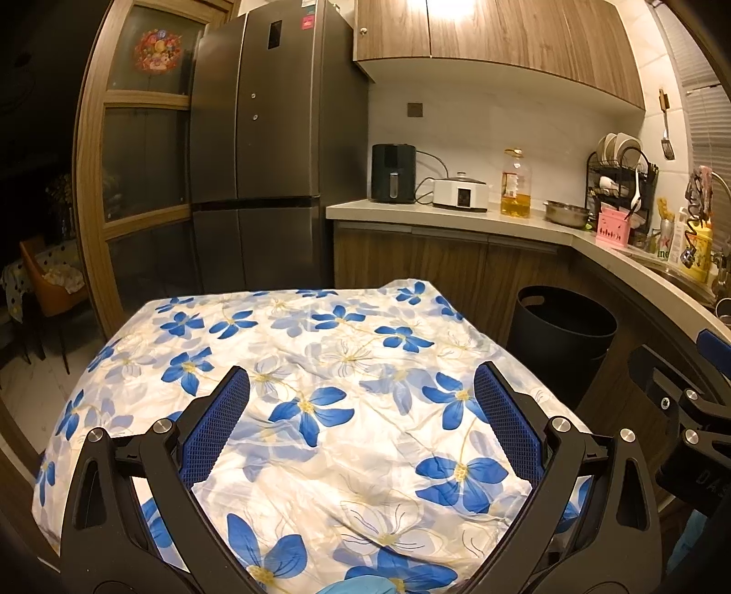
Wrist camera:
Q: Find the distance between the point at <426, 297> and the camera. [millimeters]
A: It's roughly 656 millimeters from the lens.
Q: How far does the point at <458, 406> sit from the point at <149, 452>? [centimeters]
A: Roughly 34.2 centimeters.
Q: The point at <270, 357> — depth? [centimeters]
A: That's 39.9 centimeters.
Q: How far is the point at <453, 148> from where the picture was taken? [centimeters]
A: It's 132.4 centimeters away.
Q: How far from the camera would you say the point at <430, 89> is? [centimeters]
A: 122.8 centimeters from the camera.
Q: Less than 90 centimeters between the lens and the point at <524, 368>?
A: Yes.
